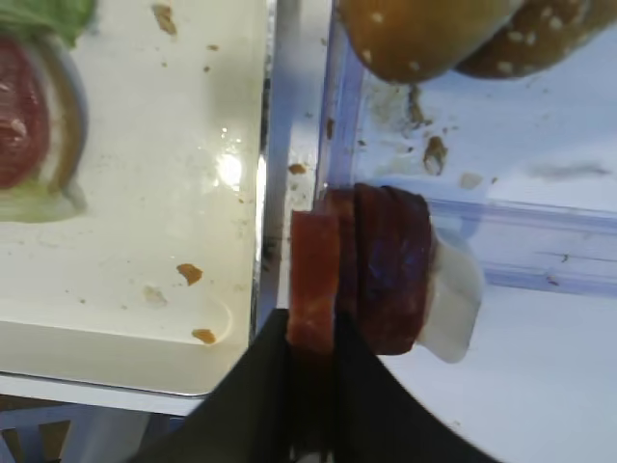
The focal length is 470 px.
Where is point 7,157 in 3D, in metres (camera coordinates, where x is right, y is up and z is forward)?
(-0.109, 0.021, 0.170)

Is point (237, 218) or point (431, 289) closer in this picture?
point (431, 289)

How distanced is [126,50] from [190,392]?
14.2 centimetres

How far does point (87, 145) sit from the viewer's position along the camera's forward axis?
7.52 inches

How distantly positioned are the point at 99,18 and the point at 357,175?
0.112 m

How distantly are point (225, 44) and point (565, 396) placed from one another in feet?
0.727

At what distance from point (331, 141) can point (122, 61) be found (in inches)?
3.30

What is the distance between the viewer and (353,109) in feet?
0.597

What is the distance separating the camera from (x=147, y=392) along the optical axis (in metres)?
0.207

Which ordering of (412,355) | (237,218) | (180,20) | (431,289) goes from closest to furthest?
1. (431,289)
2. (180,20)
3. (237,218)
4. (412,355)

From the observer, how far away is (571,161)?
18.5 cm

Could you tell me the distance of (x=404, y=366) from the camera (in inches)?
8.93

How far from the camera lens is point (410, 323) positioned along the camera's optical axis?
0.149 m

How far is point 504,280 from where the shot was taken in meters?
0.207

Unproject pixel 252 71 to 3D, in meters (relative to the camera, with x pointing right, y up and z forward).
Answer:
(-0.022, 0.054, 0.176)

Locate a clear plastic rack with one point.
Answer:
(540,246)

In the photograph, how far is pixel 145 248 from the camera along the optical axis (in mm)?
208

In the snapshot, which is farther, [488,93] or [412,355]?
[412,355]

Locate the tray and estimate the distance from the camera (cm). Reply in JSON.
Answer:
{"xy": [146, 338], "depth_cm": 22.6}
